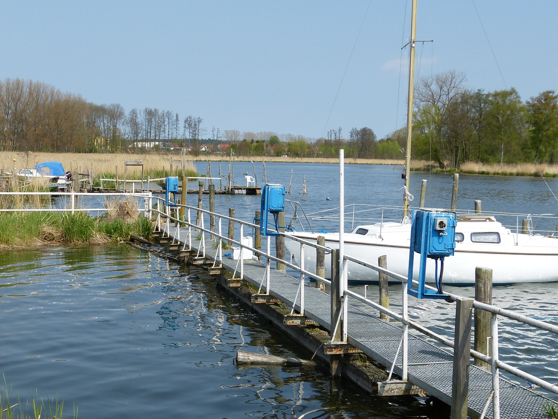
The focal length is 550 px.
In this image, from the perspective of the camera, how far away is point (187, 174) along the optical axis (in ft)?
173

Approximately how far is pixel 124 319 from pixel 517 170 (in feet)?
210

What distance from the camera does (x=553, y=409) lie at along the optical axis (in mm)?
5269

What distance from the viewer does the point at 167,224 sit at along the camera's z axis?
18758 millimetres

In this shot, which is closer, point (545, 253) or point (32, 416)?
point (32, 416)

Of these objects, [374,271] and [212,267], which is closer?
[212,267]

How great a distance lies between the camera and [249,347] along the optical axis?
29.4 ft

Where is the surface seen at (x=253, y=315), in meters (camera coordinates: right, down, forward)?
(-0.51, 2.08, 10.86)

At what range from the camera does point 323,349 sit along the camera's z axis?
26.3ft

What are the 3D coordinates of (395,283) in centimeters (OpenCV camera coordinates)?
(335, 212, 1615)

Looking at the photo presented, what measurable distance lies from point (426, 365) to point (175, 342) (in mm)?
4163

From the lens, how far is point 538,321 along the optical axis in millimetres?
4476

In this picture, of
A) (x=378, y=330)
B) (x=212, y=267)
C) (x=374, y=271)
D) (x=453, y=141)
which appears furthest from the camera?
(x=453, y=141)

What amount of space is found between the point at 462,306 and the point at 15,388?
5.29 meters

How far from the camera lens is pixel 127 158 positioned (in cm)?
5531

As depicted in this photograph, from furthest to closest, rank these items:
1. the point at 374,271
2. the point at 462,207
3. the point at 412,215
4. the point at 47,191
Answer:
the point at 462,207
the point at 47,191
the point at 412,215
the point at 374,271

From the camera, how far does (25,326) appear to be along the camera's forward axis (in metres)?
9.25

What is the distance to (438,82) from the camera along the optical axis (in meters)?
54.3

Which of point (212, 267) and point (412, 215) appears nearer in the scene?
point (212, 267)

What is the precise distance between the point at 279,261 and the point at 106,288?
15.6ft

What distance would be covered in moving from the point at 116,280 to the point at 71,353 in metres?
5.06

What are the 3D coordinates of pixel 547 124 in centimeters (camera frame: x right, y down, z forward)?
(3165, -999, 6731)

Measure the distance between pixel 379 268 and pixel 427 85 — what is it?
36639 millimetres
